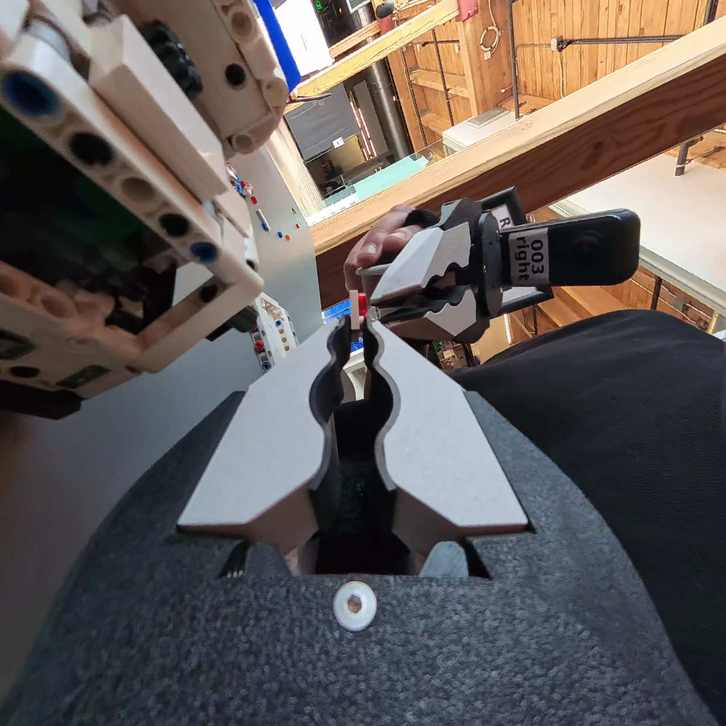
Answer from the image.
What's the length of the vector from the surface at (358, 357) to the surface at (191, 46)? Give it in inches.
In the real scene, the surface at (358, 357) and the surface at (191, 46) are separated by 112.3in, point to point.
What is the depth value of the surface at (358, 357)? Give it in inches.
The surface at (358, 357) has a depth from the camera of 115.7in.
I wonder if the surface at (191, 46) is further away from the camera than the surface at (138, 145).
Yep.
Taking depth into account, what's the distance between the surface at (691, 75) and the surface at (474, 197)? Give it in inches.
The actual distance between the surface at (691, 75) and the surface at (474, 197) is close to 19.3in.
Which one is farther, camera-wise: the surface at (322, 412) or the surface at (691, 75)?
Given the surface at (322, 412) and the surface at (691, 75), the farther one from the lens is the surface at (691, 75).
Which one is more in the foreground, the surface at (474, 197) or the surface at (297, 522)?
Of the surface at (297, 522) and the surface at (474, 197), the one nearer the lens is the surface at (297, 522).
